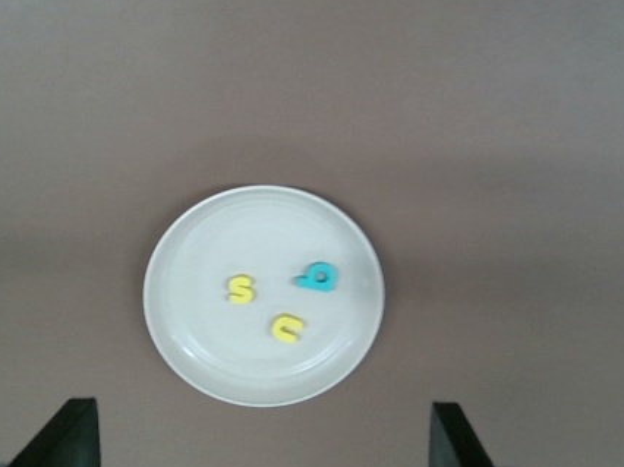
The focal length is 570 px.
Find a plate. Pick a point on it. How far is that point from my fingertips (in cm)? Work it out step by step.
Where the fingertips would meet: at (269, 415), depth: about 16.4 cm
Plate: at (265, 283), depth: about 48.9 cm
Forward = object depth - fingertip depth = 48.9 - 16.4 = 32.5 cm
Right of the fingertips: about -2.4 cm
Down from the fingertips: about 0.4 cm
Distance = sqrt(forward^2 + right^2 + down^2) = sqrt(32.5^2 + (-2.4)^2 + 0.4^2) = 32.6 cm
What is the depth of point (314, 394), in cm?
49.7
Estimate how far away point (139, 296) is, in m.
0.492
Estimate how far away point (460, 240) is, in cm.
49.1
